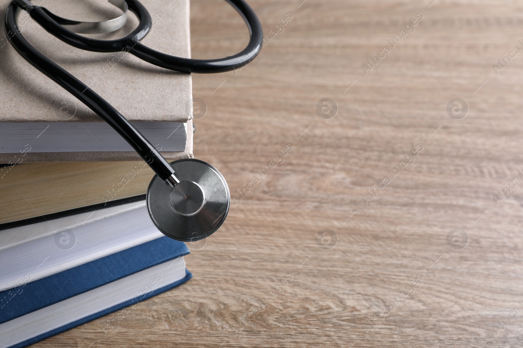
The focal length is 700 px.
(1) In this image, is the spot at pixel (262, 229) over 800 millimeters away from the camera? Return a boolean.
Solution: false
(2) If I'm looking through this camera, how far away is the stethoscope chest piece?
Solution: about 374 millimeters
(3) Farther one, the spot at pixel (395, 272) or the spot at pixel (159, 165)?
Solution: the spot at pixel (395, 272)
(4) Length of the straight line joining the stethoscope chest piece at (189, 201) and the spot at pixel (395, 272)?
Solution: about 201 millimeters
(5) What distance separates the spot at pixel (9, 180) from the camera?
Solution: about 430 millimeters
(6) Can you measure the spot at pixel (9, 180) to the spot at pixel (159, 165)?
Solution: about 120 millimeters
